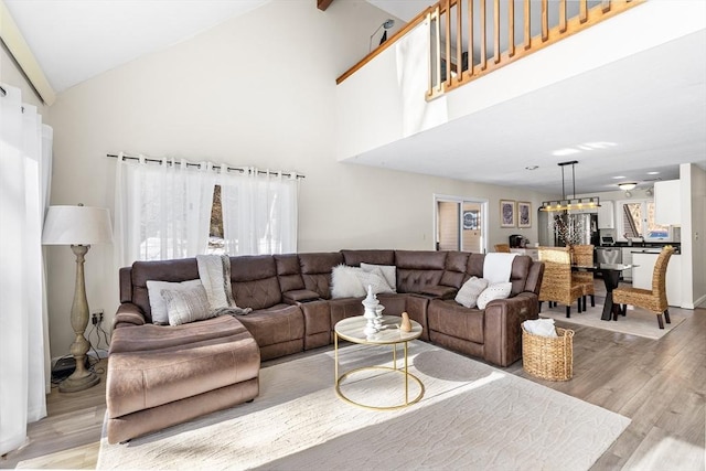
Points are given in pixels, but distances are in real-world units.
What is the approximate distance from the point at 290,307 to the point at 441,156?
293 cm

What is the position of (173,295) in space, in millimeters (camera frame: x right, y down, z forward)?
(-1577, 524, 2830)

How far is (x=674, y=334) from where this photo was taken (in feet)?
12.2

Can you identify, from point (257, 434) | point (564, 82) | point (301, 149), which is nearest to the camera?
point (257, 434)

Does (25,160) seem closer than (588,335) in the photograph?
Yes

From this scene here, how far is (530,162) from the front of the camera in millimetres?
4914

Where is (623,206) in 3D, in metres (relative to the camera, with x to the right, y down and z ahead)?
(6.55, -0.69, 7.78)

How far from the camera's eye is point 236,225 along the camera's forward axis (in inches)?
152

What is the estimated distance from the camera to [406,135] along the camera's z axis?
3615 mm

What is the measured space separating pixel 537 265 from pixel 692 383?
140cm

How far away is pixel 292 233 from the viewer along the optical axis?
4230 mm

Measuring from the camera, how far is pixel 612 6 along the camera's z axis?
2.04m

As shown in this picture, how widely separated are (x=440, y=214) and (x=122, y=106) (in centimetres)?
541

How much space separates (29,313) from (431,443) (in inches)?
105

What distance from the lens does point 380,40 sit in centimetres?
549

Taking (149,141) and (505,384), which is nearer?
(505,384)

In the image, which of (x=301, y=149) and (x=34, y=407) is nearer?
(x=34, y=407)

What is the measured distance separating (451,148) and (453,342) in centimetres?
238

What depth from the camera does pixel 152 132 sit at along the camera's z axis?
3.46 meters

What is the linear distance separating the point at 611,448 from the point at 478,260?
2.26m

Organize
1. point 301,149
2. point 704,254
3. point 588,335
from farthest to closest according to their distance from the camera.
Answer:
point 704,254, point 301,149, point 588,335

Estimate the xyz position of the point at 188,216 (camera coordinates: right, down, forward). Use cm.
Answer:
(-180, -20, 351)

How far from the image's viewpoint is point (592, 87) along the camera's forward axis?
8.07ft
